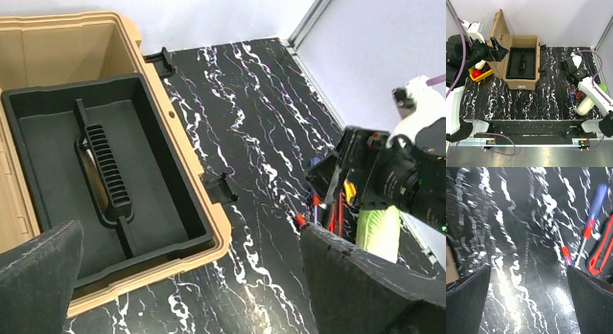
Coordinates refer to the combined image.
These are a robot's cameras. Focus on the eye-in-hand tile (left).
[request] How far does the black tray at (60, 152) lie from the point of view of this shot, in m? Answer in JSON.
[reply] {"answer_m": 0.516}
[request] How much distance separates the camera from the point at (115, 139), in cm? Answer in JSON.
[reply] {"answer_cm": 55.8}
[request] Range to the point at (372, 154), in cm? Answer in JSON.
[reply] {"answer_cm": 45.0}
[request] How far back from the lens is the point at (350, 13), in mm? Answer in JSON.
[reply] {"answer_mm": 938}
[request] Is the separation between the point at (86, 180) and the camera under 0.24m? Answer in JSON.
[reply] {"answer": false}
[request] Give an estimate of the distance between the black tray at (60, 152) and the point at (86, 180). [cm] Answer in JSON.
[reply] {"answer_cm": 5.9}
